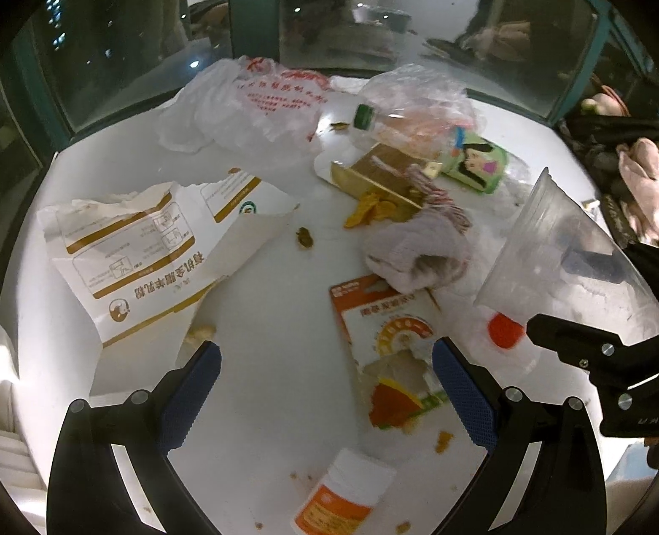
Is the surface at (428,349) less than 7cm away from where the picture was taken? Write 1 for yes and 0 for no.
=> 0
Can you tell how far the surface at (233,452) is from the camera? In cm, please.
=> 14.2cm
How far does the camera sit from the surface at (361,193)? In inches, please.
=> 9.2in
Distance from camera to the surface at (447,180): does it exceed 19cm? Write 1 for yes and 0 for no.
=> 1
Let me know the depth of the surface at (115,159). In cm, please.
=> 26.9cm
